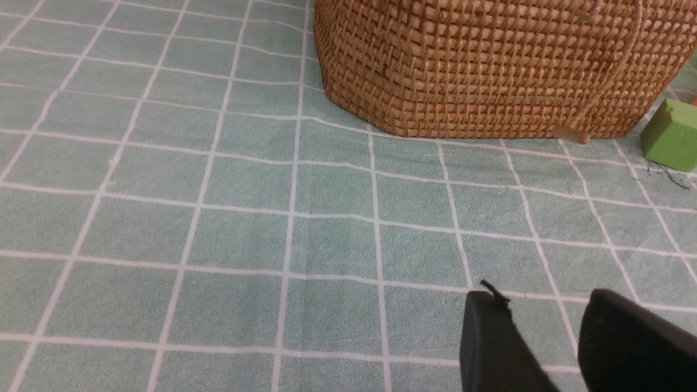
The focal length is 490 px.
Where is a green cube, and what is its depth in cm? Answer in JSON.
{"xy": [671, 133], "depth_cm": 35.2}
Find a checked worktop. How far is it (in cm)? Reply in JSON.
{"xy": [218, 218], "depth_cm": 25.3}
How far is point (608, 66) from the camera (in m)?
0.319
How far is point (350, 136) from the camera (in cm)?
32.2
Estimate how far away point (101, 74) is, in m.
0.316
